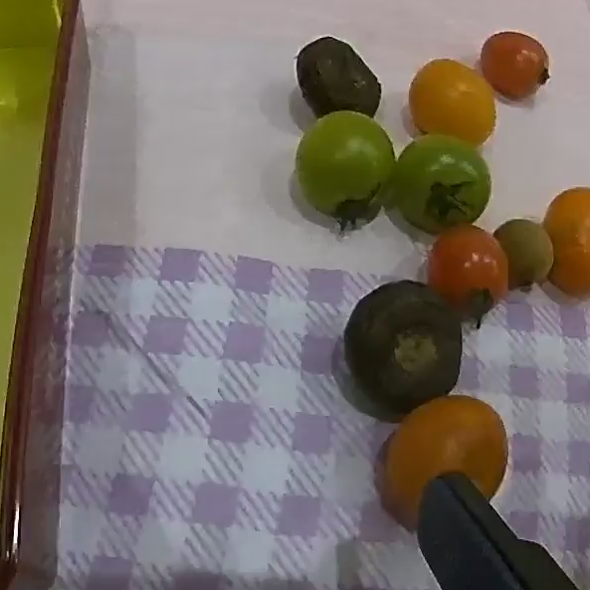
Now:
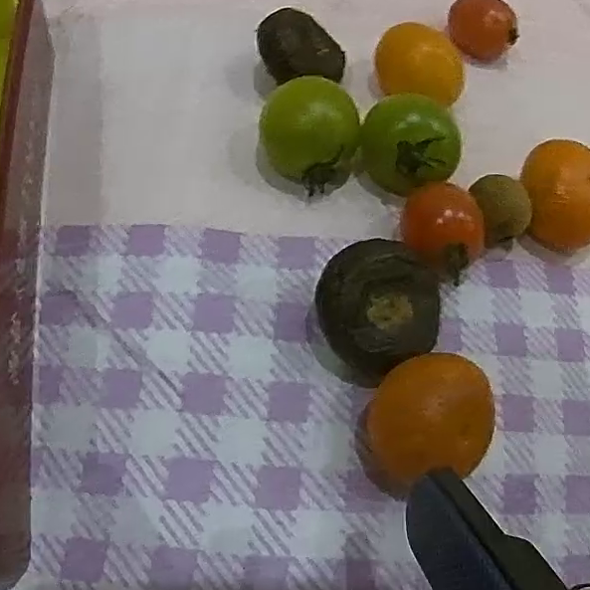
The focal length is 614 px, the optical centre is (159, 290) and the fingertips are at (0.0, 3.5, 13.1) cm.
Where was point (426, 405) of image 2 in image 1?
[443, 446]
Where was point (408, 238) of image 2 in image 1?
[435, 280]
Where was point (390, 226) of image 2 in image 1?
[417, 265]
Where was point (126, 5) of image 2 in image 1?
[162, 20]
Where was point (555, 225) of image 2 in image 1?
[574, 272]
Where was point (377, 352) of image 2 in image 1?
[401, 394]
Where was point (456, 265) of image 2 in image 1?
[479, 308]
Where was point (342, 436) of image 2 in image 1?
[362, 468]
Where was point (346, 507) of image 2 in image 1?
[361, 537]
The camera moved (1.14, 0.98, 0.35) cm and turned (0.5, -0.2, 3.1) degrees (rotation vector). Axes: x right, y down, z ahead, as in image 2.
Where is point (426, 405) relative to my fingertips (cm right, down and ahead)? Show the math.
In image 1: (443, 446)
Lens distortion: too large to triangulate
Depth by eye ≈ 14.2 cm
Right of the camera ≈ 6.7 cm
Down from the camera ≈ 2.9 cm
Offset = (right, down, depth) - fingertips = (6.7, 2.9, 14.2) - (0.0, 3.5, 13.1) = (6.7, -0.6, 1.1) cm
Between the fingers? no
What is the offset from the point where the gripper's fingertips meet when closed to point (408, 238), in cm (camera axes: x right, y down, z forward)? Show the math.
In image 1: (435, 280)
Lens distortion: noticeable, but triangulation still works here
With the camera's turn undone = (435, 280) rotated by (-0.5, 0.2, -3.1) degrees = (437, 270)
Disparity in y = 270 - 238 = 32 px
Pixels from centre = 270 - 290 = -20 px
Depth = (focal length * move down - pixels from centre * move ahead) / disparity = (614 * 0.98 - (-20) * 0.35) / 32 = (601.72 - (-7)) / 32 = 608.72 / 32 = 19.0 cm
Right of the camera ≈ 8.2 cm
Down from the camera ≈ -1.7 cm
Offset = (right, down, depth) - fingertips = (8.2, -1.7, 19.0) - (0.0, 3.5, 13.1) = (8.2, -5.2, 5.9) cm
Between the fingers? no
